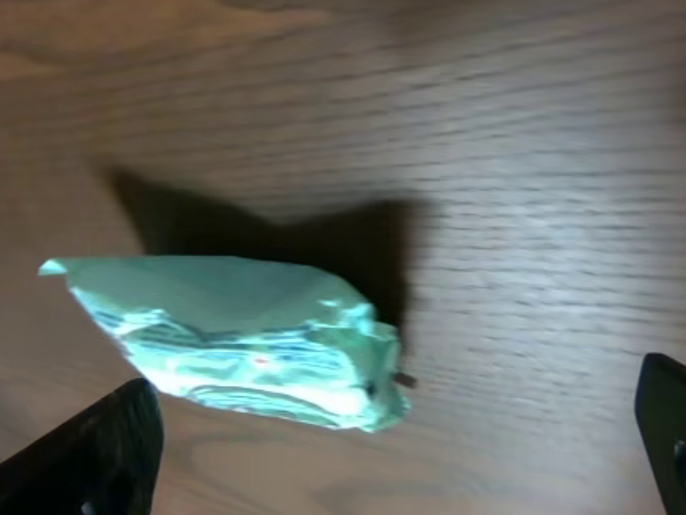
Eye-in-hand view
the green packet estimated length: 10.5 centimeters.
